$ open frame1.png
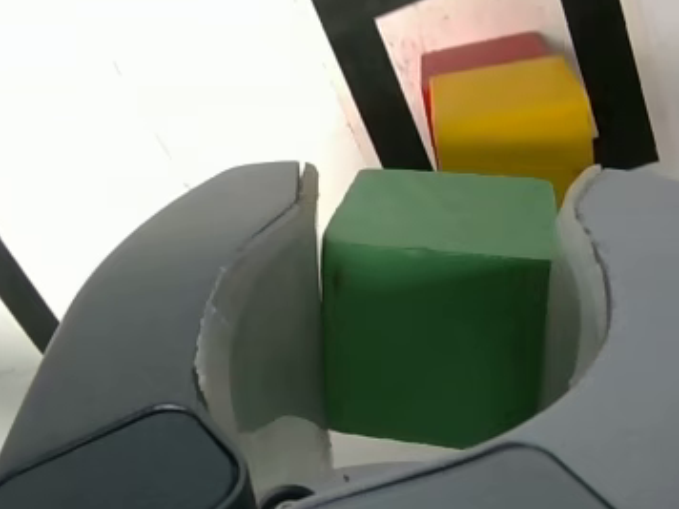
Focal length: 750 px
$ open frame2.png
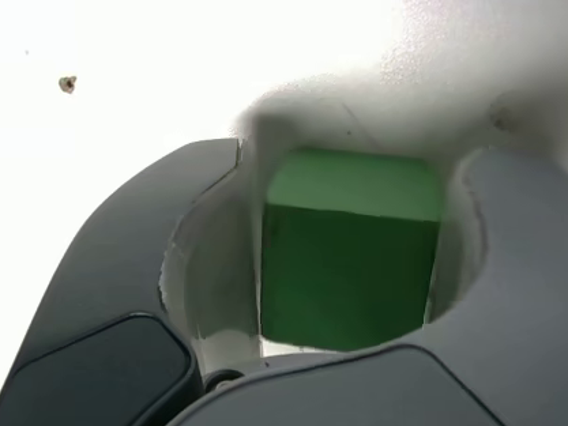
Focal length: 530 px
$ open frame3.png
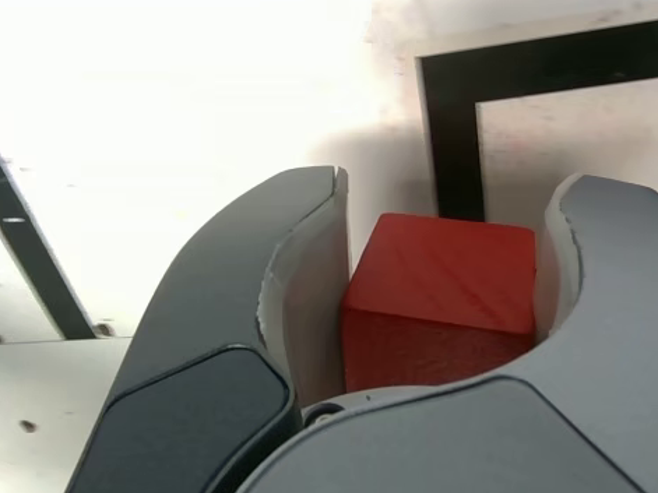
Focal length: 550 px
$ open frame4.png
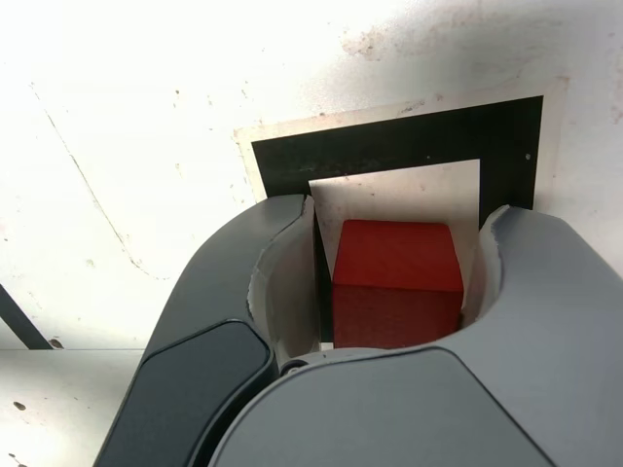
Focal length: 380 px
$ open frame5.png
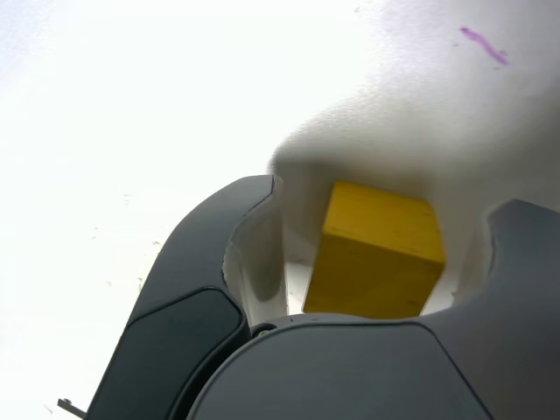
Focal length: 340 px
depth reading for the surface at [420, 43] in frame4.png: 11.5 cm.
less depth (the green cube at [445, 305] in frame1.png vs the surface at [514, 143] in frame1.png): The green cube at [445, 305] in frame1.png.
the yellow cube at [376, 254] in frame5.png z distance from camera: 11.2 cm.
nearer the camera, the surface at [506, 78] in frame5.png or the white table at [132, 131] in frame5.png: The surface at [506, 78] in frame5.png.
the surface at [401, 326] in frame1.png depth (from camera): 12.1 cm.
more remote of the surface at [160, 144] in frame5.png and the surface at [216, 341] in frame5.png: The surface at [160, 144] in frame5.png.
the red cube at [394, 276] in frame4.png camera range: 12.0 cm.
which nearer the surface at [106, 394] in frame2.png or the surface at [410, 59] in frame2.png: The surface at [106, 394] in frame2.png.
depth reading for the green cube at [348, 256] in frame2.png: 12.0 cm.
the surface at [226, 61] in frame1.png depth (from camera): 27.5 cm.
